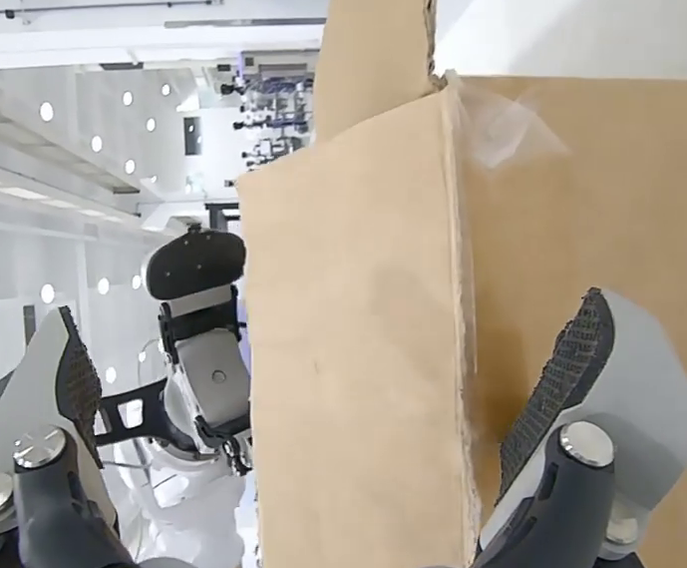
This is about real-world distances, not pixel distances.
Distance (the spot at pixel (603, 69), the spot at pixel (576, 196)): 17.7 centimetres
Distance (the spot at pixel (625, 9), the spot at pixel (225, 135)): 646.7 centimetres
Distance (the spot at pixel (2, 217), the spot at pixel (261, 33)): 359.7 centimetres
